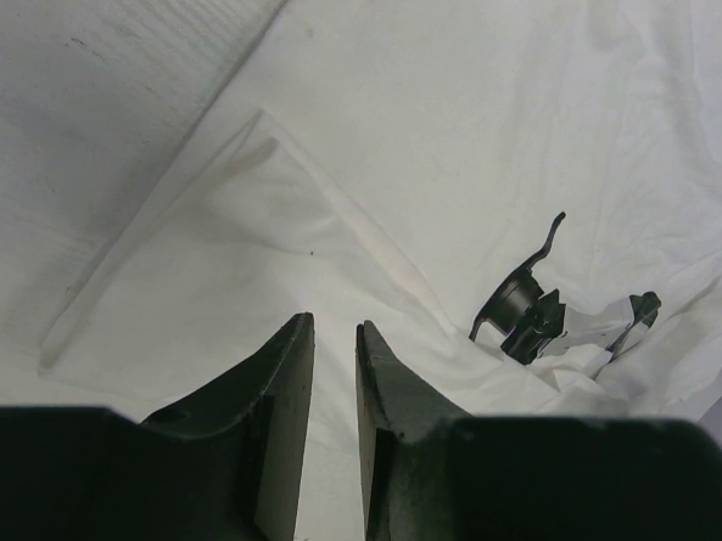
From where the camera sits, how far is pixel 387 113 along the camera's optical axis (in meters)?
0.191

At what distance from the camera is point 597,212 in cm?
30.1

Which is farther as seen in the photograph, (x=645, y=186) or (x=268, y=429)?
(x=645, y=186)

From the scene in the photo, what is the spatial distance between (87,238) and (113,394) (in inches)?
2.79

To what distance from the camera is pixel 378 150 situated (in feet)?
0.647

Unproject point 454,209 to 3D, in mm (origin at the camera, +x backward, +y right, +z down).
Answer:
(-237, 46, -30)

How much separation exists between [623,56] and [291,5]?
181 mm

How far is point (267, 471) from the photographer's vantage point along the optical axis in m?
0.075

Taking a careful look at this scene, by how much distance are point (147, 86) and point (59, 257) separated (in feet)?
0.209

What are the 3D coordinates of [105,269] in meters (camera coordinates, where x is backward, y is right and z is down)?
(-0.163, -0.089, 0.000)

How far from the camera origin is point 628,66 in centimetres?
24.8

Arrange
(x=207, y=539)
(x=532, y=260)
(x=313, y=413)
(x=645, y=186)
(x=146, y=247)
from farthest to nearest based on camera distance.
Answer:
(x=645, y=186) → (x=532, y=260) → (x=313, y=413) → (x=146, y=247) → (x=207, y=539)

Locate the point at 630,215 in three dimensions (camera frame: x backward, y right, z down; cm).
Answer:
(-32.3, 18.1, -3.7)

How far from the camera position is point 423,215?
0.747 feet

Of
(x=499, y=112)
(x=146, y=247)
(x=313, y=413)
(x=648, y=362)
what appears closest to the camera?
(x=146, y=247)

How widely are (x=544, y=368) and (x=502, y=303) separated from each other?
0.349 feet

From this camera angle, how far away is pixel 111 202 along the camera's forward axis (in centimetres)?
15.5

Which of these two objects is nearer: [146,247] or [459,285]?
[146,247]

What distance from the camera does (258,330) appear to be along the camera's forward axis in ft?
0.689

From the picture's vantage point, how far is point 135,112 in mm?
146

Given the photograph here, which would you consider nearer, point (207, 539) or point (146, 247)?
point (207, 539)

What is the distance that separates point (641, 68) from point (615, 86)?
18mm

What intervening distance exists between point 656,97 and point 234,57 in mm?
242
